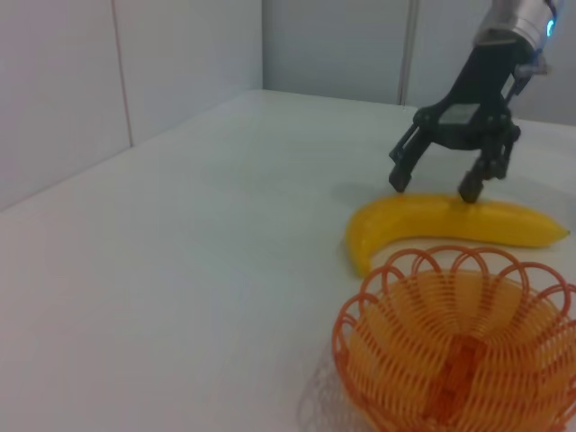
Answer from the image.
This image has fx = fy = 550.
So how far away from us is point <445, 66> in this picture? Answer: 0.793 meters
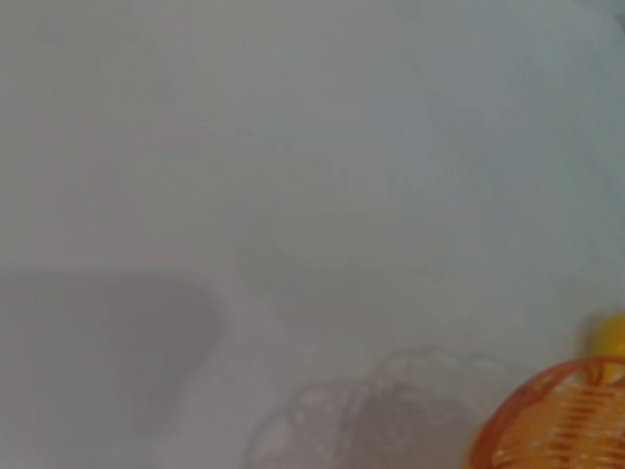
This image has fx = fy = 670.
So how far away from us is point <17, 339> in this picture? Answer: 0.186 meters
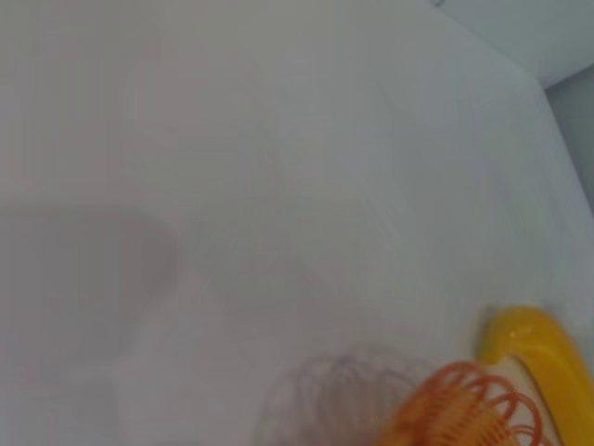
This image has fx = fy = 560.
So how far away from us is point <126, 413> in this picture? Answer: 0.179 meters
